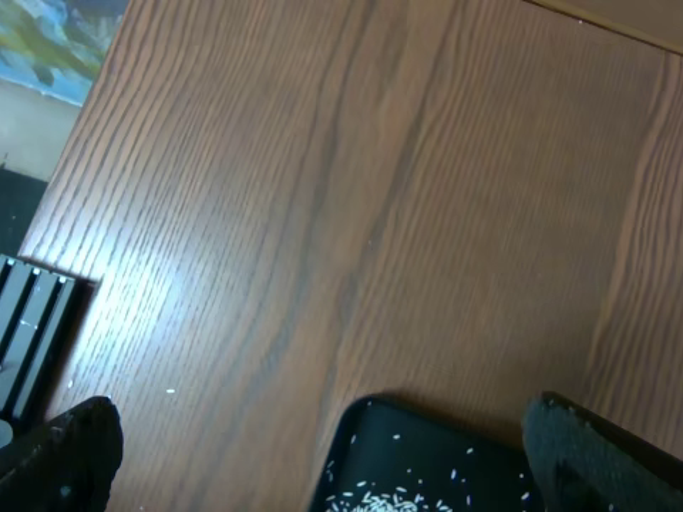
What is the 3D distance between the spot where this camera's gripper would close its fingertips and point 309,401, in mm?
217

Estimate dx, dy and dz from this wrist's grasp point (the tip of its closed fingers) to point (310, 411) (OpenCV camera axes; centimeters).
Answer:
(-1.5, 6.8, 20.7)

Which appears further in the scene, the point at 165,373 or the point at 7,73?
the point at 7,73

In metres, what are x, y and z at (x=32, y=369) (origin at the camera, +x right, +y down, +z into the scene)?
(-0.194, 0.071, 0.277)

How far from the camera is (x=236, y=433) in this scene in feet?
0.972

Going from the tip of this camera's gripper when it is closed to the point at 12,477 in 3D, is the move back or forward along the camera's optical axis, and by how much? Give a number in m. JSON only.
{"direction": "back", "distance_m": 0.031}

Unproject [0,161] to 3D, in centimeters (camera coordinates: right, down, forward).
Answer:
(-67.6, -18.8, 87.5)

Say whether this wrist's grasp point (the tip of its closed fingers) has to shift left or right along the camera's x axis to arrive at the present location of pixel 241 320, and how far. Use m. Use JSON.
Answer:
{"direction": "left", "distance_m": 0.062}

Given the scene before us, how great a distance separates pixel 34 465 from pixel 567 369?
327 mm

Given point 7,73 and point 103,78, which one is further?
point 7,73

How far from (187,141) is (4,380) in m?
0.194

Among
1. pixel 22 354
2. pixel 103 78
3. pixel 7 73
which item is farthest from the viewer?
pixel 7 73

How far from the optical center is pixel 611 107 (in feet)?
1.156

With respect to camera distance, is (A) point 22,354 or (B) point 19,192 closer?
(A) point 22,354

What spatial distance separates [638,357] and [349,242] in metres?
0.215

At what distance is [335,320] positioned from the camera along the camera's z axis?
311mm

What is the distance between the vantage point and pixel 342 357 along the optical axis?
0.308m

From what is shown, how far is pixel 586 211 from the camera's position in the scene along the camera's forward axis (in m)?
0.339

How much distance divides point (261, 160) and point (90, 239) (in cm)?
12.8

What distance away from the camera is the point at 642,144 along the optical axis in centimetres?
35.0

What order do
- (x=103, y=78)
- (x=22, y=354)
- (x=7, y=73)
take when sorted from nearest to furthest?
1. (x=22, y=354)
2. (x=103, y=78)
3. (x=7, y=73)

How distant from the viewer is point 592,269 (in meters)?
0.333

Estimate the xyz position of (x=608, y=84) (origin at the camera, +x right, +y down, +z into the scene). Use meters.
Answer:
(0.200, -0.129, 0.355)

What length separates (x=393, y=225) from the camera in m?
0.325

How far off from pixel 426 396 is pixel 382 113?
201 millimetres

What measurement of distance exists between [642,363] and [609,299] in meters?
0.048

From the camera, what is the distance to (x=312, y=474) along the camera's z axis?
29.6 cm
